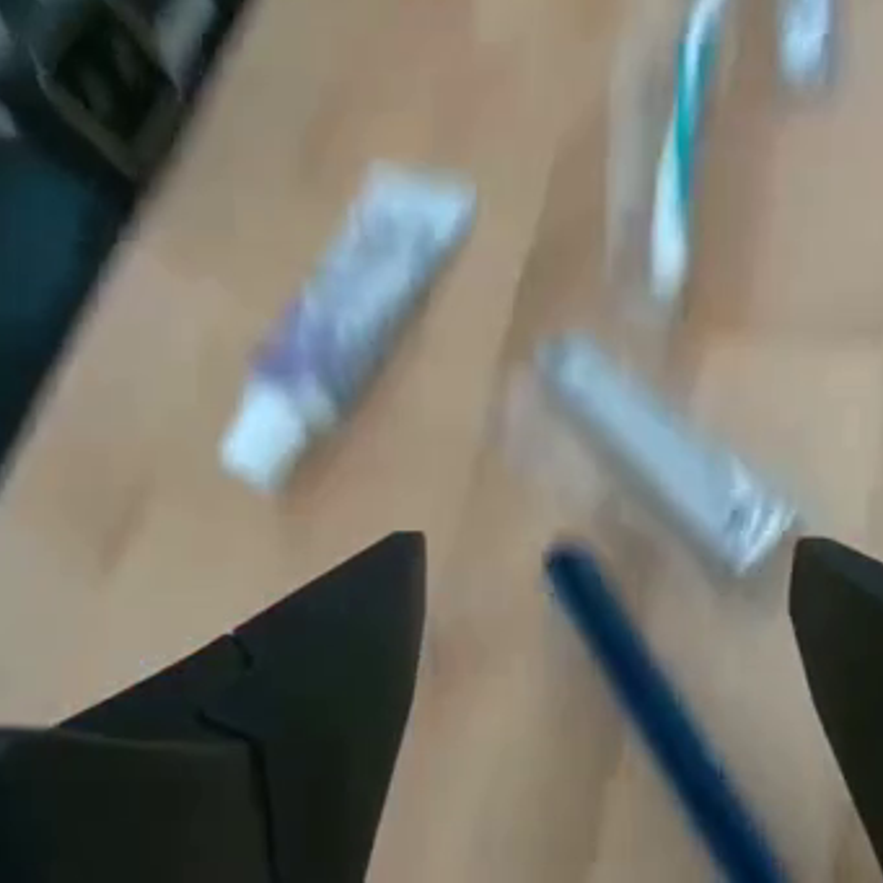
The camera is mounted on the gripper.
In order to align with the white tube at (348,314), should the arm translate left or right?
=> The white tube at (348,314) is positioned to the gripper's left.
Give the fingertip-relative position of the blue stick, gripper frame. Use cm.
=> The arm brings its fingertips to the blue stick by translating the gripper 0.9 centimetres right, 4.9 centimetres down and 3.5 centimetres forward.
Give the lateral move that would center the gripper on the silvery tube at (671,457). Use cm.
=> The side-to-side move that centers the gripper on the silvery tube at (671,457) is 1.6 centimetres right.
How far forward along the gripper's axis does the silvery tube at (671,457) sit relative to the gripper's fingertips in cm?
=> Measured along the approach axis, the fingertips are short of the silvery tube at (671,457) by 6.8 centimetres.
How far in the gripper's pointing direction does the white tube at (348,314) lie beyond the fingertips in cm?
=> The fingertips would draw level with the white tube at (348,314) after a forward move of 11.3 centimetres.
